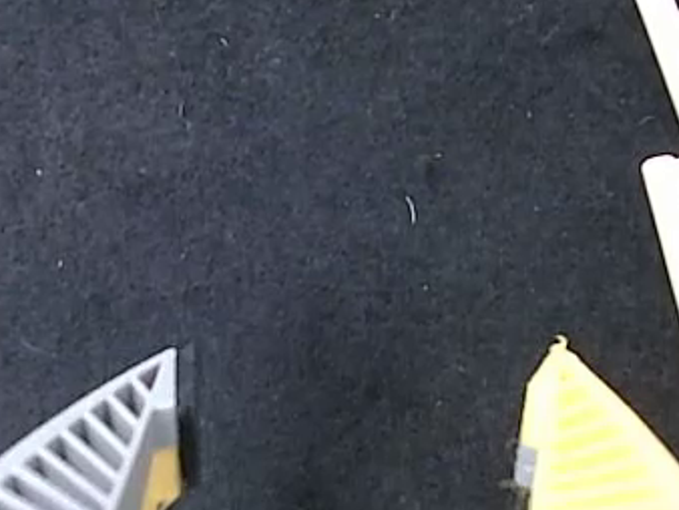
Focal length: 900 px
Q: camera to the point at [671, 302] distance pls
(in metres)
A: 0.157
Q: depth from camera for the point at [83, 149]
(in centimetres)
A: 16.5
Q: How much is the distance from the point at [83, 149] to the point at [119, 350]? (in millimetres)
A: 39
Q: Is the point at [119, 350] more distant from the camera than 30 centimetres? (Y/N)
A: N
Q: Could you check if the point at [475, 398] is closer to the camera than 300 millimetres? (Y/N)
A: Y
